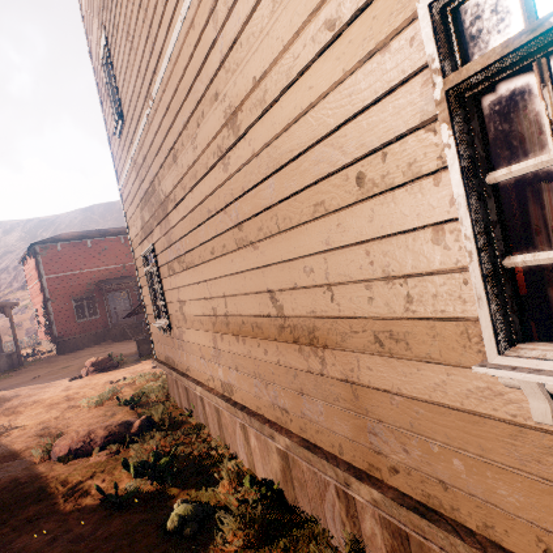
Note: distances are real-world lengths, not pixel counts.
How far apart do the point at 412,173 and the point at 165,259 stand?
5.68m

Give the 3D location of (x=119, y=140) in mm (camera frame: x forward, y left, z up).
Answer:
(8653, 3120, 2745)

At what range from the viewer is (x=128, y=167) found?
27.4 ft

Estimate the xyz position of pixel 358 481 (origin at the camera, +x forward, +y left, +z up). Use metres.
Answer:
(2.61, -0.52, -1.29)

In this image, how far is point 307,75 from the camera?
2.44 m

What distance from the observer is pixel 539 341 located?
1.55 meters

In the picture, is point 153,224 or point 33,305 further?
point 33,305

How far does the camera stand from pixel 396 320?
216 cm

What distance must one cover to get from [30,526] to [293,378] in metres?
4.29

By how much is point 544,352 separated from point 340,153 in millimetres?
1414

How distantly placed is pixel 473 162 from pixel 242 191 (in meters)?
2.29

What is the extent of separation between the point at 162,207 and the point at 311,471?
173 inches

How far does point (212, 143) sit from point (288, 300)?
1823 millimetres

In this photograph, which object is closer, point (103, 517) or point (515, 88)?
point (515, 88)

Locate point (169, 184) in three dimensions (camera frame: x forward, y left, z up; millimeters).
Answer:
(5784, 1431, 1246)

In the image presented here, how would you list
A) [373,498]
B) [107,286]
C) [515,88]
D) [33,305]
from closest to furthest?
[515,88]
[373,498]
[107,286]
[33,305]

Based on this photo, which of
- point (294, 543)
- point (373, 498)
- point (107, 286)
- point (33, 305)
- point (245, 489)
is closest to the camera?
point (373, 498)

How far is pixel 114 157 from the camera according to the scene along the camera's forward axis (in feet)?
31.9

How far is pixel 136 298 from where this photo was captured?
99.7ft

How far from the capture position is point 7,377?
21.9 meters

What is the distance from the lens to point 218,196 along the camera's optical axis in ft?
13.7

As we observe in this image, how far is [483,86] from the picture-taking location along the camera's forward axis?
150 cm

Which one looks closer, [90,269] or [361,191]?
[361,191]
